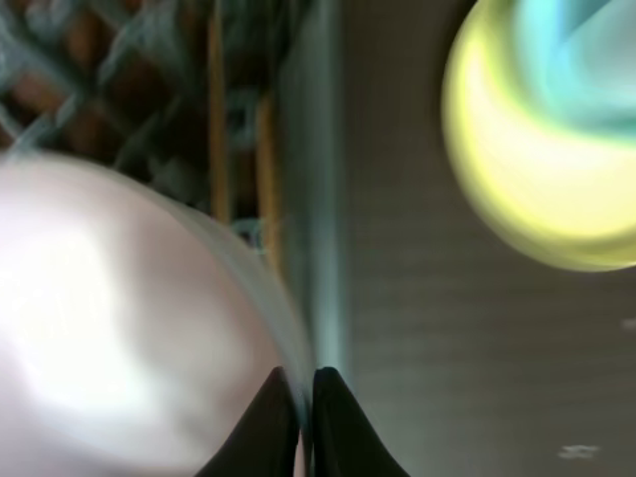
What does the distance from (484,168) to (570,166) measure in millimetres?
55

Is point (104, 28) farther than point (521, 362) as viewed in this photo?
No

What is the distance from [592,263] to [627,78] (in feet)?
0.335

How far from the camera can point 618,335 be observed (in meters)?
0.272

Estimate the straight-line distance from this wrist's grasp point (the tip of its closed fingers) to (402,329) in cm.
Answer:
16.9

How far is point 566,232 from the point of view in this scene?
261mm

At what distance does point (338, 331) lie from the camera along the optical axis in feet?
0.811

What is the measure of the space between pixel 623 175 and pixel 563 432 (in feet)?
0.527

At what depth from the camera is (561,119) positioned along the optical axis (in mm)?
248

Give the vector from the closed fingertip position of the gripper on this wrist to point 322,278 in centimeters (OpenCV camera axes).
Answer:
(0.8, -1.1, 14.8)

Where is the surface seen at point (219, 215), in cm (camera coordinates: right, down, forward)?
(-5.2, -1.2, 22.3)

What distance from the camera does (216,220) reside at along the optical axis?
0.731 feet

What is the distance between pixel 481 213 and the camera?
0.258 metres

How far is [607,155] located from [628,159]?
1.3 centimetres

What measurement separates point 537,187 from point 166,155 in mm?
213

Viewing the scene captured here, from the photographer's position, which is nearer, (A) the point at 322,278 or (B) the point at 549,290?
(A) the point at 322,278

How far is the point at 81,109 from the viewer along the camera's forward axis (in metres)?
0.218

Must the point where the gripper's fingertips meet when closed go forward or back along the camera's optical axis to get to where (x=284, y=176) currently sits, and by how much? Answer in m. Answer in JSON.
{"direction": "forward", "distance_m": 0.134}

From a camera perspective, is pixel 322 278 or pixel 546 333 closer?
pixel 322 278

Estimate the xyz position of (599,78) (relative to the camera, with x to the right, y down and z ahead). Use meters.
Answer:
(0.144, -0.082, 0.226)

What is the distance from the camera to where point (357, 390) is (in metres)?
0.251

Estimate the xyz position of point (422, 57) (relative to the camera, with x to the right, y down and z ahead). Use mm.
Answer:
(60, -105, 251)

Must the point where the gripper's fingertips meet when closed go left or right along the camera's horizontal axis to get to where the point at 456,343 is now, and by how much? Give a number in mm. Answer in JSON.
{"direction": "right", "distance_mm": 87}

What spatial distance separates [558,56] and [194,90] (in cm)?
19.5

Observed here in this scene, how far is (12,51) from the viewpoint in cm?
21.1
